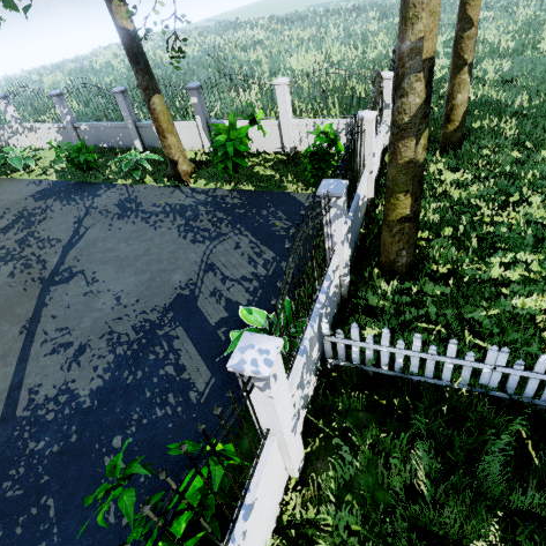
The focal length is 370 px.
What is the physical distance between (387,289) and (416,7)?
4509mm

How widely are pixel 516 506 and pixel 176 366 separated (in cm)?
540

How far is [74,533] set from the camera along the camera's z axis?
17.3 feet

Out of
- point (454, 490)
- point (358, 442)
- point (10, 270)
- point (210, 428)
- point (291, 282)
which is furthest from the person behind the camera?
point (10, 270)

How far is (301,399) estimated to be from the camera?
5412 millimetres

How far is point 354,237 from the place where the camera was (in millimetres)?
8142

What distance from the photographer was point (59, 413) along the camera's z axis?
21.9 ft

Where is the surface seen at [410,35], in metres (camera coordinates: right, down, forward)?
(1.92, -3.33, 4.81)

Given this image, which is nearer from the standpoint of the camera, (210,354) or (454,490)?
(454,490)

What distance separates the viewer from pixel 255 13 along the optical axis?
53814mm

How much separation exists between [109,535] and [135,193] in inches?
392

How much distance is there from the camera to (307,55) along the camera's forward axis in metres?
22.5

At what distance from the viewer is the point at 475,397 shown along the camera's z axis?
517 cm

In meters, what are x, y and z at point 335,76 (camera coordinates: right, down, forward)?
(3.00, -9.42, 16.84)

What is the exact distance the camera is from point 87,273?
31.5 ft

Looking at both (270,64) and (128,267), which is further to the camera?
(270,64)

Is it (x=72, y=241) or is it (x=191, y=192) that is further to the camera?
(x=191, y=192)

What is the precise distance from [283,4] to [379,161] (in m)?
64.8

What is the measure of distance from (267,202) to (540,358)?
25.7 ft

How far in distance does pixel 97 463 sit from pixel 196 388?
1.70m

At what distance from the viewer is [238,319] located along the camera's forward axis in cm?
756

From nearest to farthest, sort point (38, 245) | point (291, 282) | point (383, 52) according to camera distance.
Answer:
1. point (291, 282)
2. point (38, 245)
3. point (383, 52)

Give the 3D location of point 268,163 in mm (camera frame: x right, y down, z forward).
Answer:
(-144, -3902, 12797)
